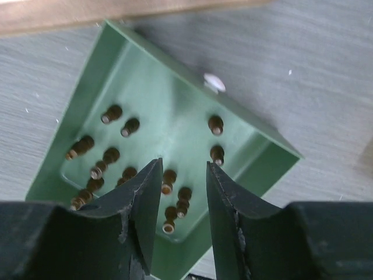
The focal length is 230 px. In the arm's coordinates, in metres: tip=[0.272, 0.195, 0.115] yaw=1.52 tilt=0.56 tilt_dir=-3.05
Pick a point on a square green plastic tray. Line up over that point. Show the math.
Square green plastic tray: pixel (175, 99)
Where the gripper would land: (193, 127)
Offset right in the picture: about -0.019 m
Offset up in the picture: about 0.030 m
Picture right, in the arm's axes = (cos(yaw), sin(yaw)) = (cos(1.52), sin(1.52)) = (0.051, 0.999)
Picture up, in the arm's axes = (-sin(yaw), cos(yaw)) = (-0.999, 0.051)
Move = offset right * picture right + offset up * picture up = -0.019 * (0.051, 0.999) + 0.030 * (-0.999, 0.051) = (-0.031, -0.017) m
New position = tip + move = (0.272, 0.195) + (-0.031, -0.017) = (0.241, 0.178) m
Length of the move = sqrt((-0.031)^2 + (-0.017)^2) = 0.035 m
Lined up to begin with (within 0.02 m)? 0.035 >= 0.02, so no
